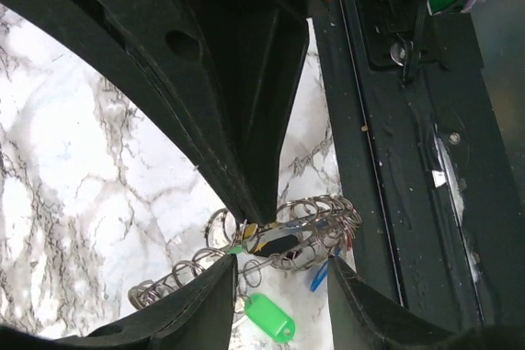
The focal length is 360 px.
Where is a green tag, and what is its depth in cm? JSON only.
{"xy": [268, 317], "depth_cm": 29.9}
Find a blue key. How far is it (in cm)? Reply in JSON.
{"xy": [319, 277], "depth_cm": 30.7}
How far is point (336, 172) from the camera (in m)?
0.332
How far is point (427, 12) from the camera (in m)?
0.363
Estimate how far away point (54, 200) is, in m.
0.319
